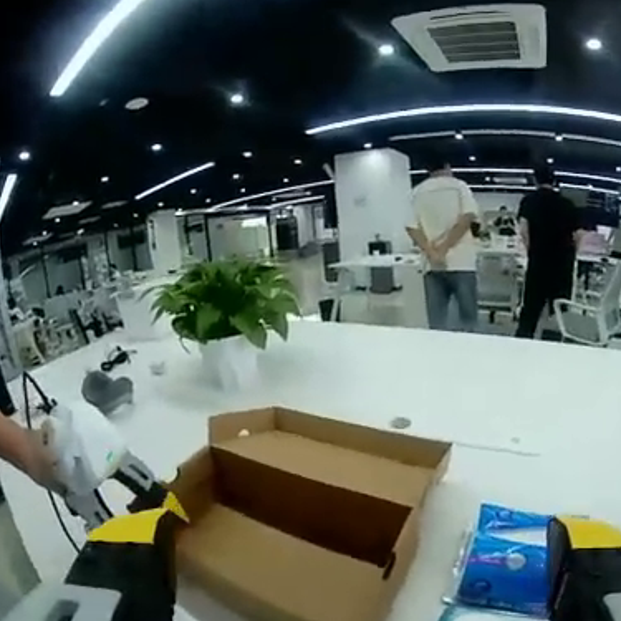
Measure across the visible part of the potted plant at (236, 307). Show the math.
True size: about 25.8 cm
Endpoints: (198, 342), (279, 268)
Size in pixels = sqrt((279 - 198)^2 + (342 - 268)^2) = 110 px
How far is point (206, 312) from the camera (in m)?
0.679
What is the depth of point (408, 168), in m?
5.470
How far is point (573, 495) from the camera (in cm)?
39.3
